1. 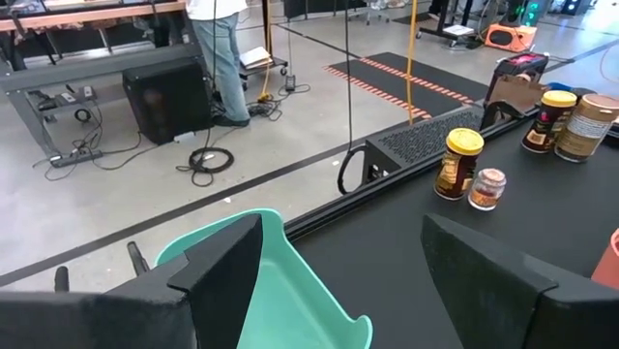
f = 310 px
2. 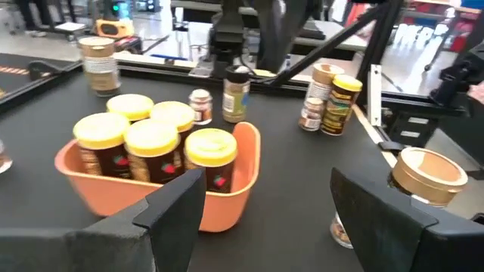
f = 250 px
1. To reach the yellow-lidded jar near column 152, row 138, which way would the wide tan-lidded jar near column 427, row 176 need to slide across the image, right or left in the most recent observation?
left
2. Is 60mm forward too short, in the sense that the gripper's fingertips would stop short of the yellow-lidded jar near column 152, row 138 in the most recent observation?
yes
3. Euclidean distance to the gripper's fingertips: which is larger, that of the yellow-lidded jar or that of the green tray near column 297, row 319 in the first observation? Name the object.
the yellow-lidded jar
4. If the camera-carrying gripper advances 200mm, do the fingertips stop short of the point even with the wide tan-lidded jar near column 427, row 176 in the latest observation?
no
